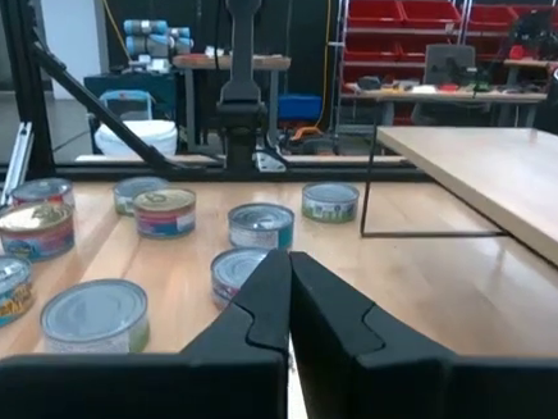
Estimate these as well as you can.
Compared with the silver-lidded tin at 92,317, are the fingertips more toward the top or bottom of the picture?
top

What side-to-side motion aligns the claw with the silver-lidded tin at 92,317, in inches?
5.6 inches to the left

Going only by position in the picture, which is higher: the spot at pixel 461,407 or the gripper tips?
the gripper tips

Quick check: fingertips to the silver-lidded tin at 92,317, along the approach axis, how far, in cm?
about 18.5 centimetres

